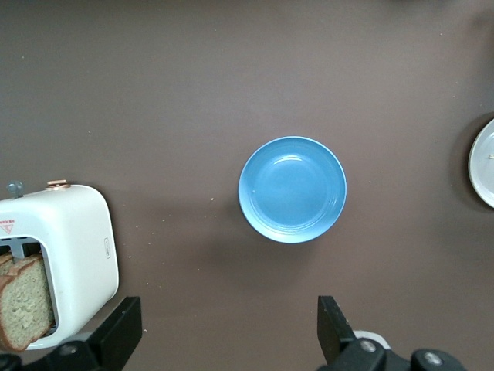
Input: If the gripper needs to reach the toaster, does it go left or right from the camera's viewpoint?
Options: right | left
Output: left
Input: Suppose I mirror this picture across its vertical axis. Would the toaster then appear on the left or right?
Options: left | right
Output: right
